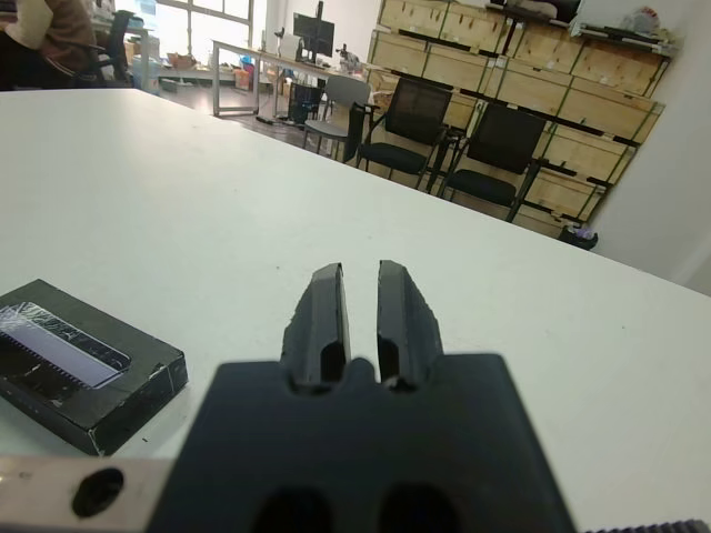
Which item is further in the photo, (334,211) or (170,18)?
(170,18)

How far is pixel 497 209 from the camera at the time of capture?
8.520 ft

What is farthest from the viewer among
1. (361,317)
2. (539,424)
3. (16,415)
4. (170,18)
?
(170,18)

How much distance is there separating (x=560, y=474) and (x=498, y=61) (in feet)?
10.037

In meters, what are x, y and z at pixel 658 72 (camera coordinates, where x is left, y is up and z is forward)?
(-2.102, 1.534, 2.294)

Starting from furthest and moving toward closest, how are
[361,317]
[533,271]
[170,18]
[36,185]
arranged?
[170,18] → [533,271] → [36,185] → [361,317]

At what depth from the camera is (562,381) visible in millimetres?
276

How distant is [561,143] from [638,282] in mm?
2458

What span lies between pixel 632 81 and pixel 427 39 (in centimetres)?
162.3

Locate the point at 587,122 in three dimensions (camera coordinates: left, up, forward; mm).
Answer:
(-1603, 1183, 2381)

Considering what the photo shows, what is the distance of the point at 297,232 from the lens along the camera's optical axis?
0.379 meters

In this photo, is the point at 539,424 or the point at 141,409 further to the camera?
the point at 539,424

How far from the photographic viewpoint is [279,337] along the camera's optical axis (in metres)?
0.243

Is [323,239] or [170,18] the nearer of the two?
[323,239]

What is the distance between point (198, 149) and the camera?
525 mm

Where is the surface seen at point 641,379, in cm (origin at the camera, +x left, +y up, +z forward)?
(-25.5, -8.7, 30.2)

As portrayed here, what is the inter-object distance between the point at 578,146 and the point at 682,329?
8.454 ft

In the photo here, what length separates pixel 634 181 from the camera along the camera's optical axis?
236.2 cm

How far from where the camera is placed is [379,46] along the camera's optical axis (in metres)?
2.993

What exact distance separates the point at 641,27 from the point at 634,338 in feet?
10.549

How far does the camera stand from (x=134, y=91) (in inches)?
29.55

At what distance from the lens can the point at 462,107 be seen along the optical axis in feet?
8.958

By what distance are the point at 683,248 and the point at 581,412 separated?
2.662m
